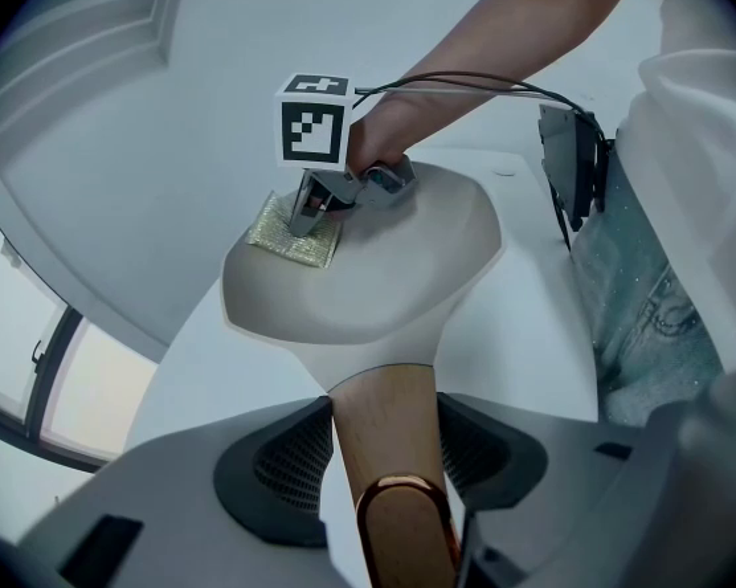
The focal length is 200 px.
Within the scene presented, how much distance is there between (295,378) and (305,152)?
0.760 feet

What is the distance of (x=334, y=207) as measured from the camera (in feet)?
0.90

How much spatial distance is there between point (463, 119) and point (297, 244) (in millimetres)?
656

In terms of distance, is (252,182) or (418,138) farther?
(252,182)

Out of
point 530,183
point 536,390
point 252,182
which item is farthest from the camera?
point 252,182

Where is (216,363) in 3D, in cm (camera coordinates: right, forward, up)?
(-22.5, 25.0, -10.2)

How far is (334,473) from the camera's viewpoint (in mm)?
139

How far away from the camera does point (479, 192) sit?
208mm

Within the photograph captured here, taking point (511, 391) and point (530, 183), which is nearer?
point (511, 391)

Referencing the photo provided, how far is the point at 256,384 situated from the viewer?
0.22m

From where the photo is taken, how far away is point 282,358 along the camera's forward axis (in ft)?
0.77

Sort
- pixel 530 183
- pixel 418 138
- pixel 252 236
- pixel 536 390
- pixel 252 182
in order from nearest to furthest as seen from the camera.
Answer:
pixel 536 390
pixel 418 138
pixel 252 236
pixel 530 183
pixel 252 182

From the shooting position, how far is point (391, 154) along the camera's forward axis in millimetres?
195

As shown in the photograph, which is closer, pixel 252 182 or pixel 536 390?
pixel 536 390

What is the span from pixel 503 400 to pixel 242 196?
1443 mm

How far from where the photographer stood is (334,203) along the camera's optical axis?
10.42 inches

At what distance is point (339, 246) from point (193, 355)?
1.000 feet

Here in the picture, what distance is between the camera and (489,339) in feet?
0.60

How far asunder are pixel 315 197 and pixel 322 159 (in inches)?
2.53

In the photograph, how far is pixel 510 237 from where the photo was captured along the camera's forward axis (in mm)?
264

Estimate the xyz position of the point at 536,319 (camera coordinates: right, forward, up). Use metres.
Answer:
(0.188, 0.181, -0.028)

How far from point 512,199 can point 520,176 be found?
146mm

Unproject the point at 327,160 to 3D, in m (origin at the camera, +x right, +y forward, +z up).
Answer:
(-0.038, 0.165, 0.123)
